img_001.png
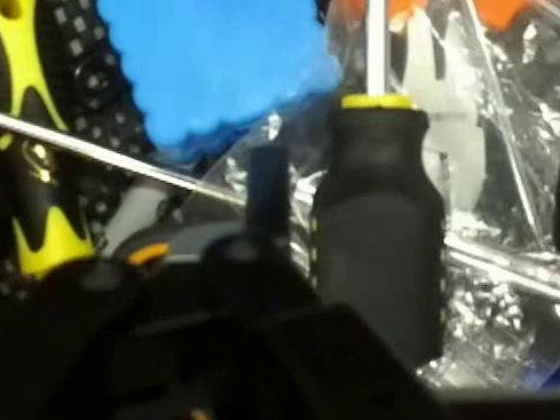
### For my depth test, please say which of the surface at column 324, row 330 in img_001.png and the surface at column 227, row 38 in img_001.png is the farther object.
The surface at column 227, row 38 in img_001.png.

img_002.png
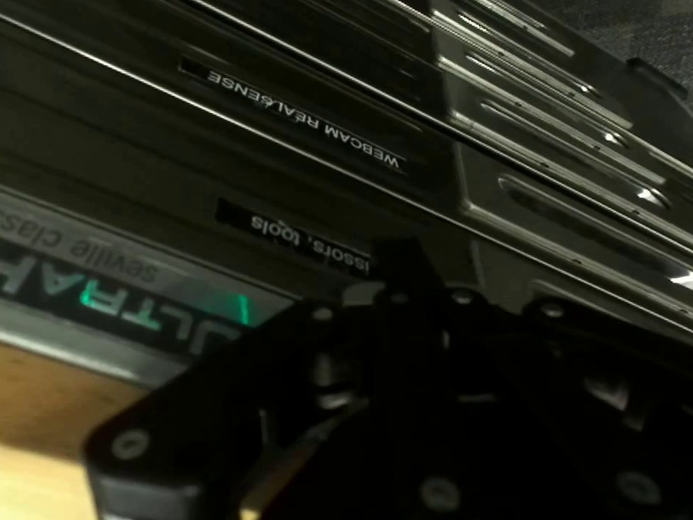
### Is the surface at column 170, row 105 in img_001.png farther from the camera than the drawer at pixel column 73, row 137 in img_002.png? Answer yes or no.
Yes.

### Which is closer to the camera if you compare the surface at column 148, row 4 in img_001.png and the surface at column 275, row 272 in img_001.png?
The surface at column 275, row 272 in img_001.png.

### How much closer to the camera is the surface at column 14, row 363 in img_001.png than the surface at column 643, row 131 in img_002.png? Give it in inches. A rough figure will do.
13 inches.

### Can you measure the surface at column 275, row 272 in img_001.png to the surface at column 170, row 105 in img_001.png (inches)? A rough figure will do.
3 inches.

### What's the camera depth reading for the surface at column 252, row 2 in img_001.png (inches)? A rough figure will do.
8 inches.

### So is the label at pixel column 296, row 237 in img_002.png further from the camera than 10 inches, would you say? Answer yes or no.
No.

